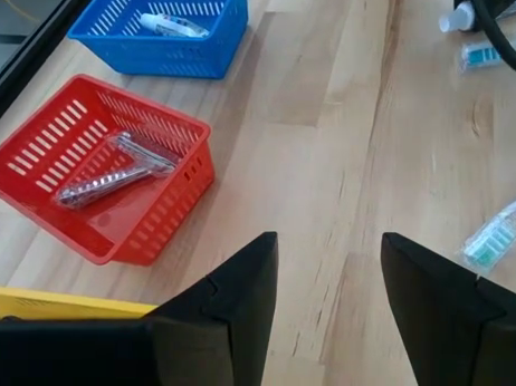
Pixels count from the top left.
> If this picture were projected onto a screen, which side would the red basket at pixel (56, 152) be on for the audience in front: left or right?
Left.
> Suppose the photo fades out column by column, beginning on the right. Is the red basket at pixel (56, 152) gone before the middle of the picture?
No.
